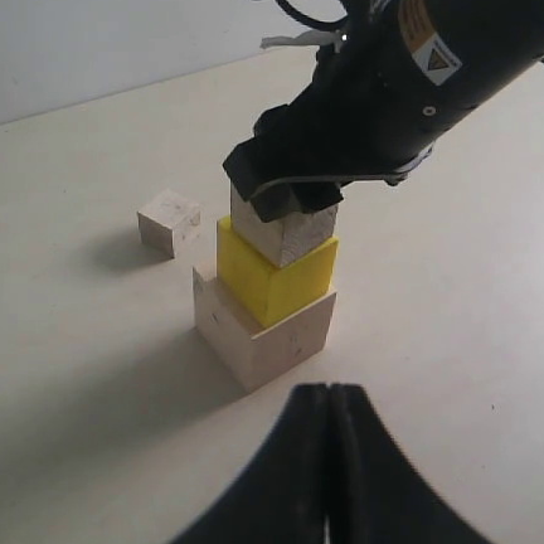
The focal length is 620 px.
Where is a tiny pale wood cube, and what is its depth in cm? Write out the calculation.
Position in the image: (169, 221)
Endpoints: (153, 247), (180, 196)
Apparent size = √((180 − 153)² + (247 − 196)²) = 58 px
Real size ≈ 5.3 cm
Distance from the camera = focal length × real size / apparent size = 620 × 5.3 / 58 = 56.7 cm
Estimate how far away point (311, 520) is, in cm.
7.3
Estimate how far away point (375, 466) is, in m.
0.085
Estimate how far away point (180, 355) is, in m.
0.505
